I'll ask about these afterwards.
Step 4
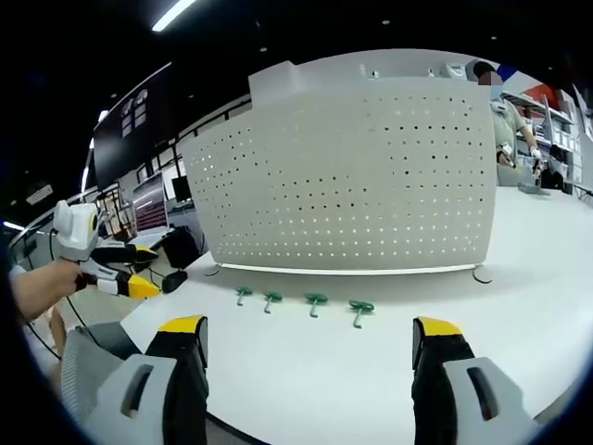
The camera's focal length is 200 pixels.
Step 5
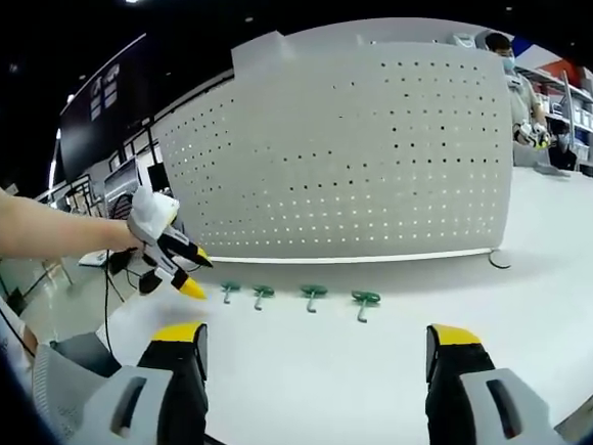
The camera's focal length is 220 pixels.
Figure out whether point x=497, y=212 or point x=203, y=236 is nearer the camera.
point x=497, y=212

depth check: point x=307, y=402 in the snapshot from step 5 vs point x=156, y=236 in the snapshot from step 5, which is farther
point x=156, y=236 in the snapshot from step 5

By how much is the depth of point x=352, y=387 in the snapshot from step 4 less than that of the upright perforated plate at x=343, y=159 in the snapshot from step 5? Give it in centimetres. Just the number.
14.3

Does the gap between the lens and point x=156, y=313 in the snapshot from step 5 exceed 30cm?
Yes

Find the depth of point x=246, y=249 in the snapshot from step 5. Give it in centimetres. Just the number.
46.6

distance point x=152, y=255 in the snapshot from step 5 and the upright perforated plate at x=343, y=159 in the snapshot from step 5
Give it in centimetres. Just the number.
33.6

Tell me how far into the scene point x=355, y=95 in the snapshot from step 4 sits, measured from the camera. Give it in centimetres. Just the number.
26.6

